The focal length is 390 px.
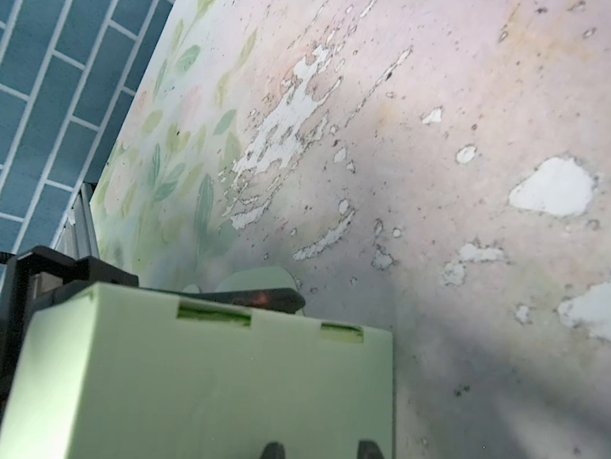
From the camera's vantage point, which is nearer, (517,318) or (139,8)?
(517,318)

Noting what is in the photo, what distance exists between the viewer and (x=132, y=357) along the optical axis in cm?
8.0

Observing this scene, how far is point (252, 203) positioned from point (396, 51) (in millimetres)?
110

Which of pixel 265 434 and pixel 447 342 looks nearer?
pixel 265 434

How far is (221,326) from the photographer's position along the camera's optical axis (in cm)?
9.4

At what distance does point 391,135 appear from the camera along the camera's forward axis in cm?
16.8

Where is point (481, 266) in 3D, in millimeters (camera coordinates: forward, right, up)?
(125, 57, -11)

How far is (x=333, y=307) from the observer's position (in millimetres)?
166

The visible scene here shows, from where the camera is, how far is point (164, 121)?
15.24 inches

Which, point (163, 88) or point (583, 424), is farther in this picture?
point (163, 88)

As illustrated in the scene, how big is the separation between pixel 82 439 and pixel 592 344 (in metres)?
0.12

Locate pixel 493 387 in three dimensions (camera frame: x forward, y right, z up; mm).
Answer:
(113, 56, -44)

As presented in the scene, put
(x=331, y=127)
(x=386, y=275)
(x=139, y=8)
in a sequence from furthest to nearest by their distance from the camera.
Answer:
1. (x=139, y=8)
2. (x=331, y=127)
3. (x=386, y=275)

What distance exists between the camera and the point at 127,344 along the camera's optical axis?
8.0cm

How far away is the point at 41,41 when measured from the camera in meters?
0.48

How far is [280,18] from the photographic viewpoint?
0.27 metres

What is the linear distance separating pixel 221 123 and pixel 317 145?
0.380ft

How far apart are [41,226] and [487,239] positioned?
0.63m

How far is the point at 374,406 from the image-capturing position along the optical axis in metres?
0.13

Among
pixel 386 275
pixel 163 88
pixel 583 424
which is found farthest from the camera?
pixel 163 88

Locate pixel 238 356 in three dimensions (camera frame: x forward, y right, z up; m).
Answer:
(0.096, -0.016, -0.029)

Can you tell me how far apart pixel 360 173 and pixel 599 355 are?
0.11 m

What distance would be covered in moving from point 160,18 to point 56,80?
151mm
